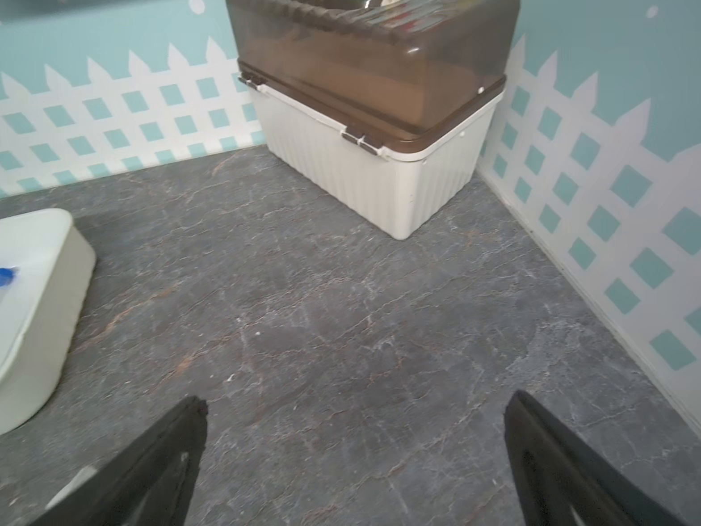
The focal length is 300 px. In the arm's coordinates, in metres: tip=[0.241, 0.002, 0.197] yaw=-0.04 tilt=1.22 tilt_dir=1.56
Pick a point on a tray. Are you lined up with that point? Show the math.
Tray: pixel (44, 342)
Going straight down, the gripper lands at: (367, 498)
Gap right in the picture ≈ -0.306 m
Gap up in the picture ≈ 0.105 m
Picture right, in the arm's axes = (cos(yaw), sin(yaw)) = (cos(-0.04), sin(-0.04)) = (0.999, -0.040)
Picture up, in the arm's axes = (-sin(yaw), cos(yaw)) = (0.040, 0.999)
Move = gap right · picture right + gap up · picture up = -0.306 · (0.999, -0.040) + 0.105 · (0.040, 0.999) = (-0.301, 0.117) m
Target = tip + move = (0.241, 0.002) + (-0.301, 0.117) = (-0.060, 0.119) m
Distance to move = √((-0.301)² + 0.117²) = 0.323 m
Lined up (within 0.02 m)? 0.323 ≥ 0.02, so no
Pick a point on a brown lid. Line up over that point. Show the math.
Brown lid: pixel (373, 97)
Going straight down, the gripper lands at: (367, 498)
Gap right in the picture ≈ 0.018 m
Gap up in the picture ≈ 0.270 m
Picture right, in the arm's axes = (cos(yaw), sin(yaw)) = (cos(-0.04), sin(-0.04)) = (0.999, -0.040)
Picture up, in the arm's axes = (-sin(yaw), cos(yaw)) = (0.040, 0.999)
Move = gap right · picture right + gap up · picture up = 0.018 · (0.999, -0.040) + 0.270 · (0.040, 0.999) = (0.029, 0.269) m
Target = tip + move = (0.241, 0.002) + (0.029, 0.269) = (0.270, 0.271) m
Distance to move = √(0.029² + 0.269²) = 0.271 m
Lined up before moving (within 0.02 m)? 0.271 ≥ 0.02, so no
